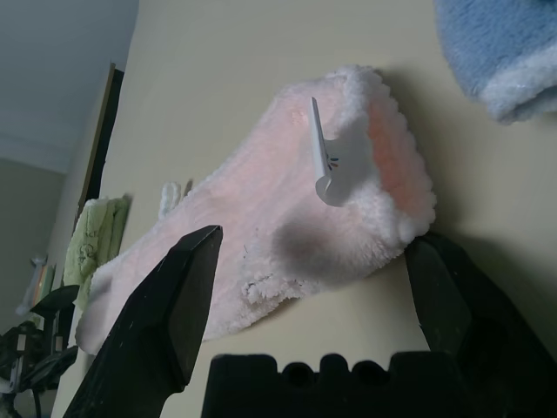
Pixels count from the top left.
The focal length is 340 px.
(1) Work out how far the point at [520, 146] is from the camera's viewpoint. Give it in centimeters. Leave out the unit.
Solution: 10.6
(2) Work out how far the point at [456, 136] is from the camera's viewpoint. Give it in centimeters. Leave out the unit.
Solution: 12.4
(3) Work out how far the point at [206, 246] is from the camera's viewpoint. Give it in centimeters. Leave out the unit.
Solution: 11.3
